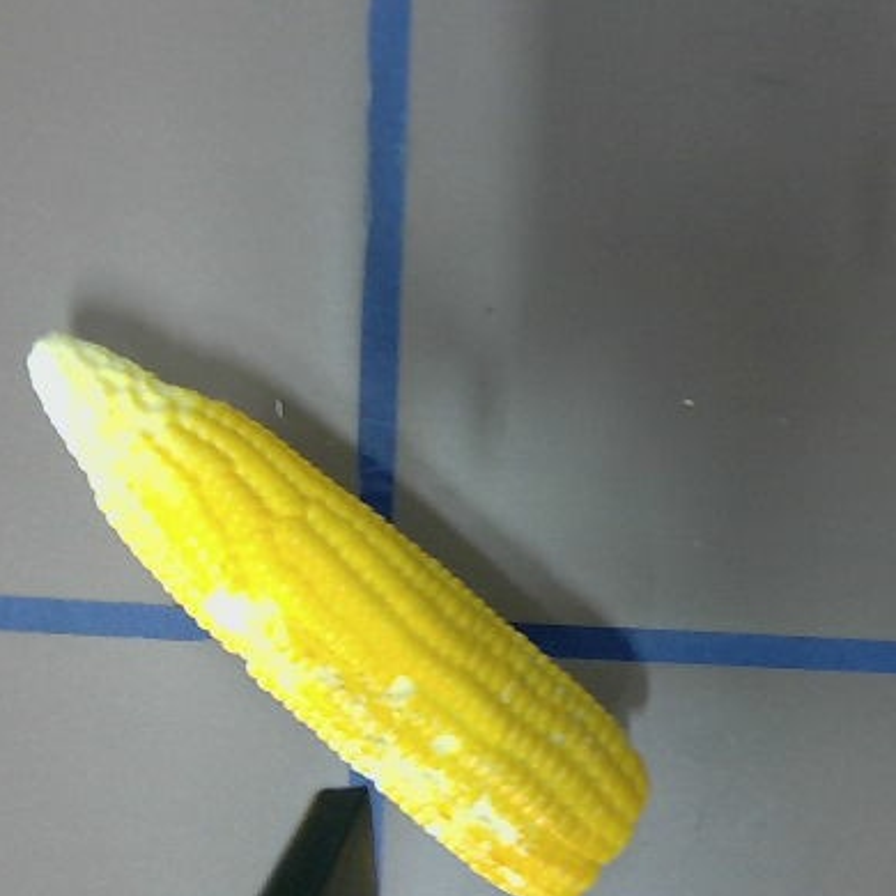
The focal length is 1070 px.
Gripper needs to face the corn. What's the shift across and up/down?
left 76 millimetres, then up 3 millimetres
Approach-axis distance from fingertips to the corn, please.
90 millimetres
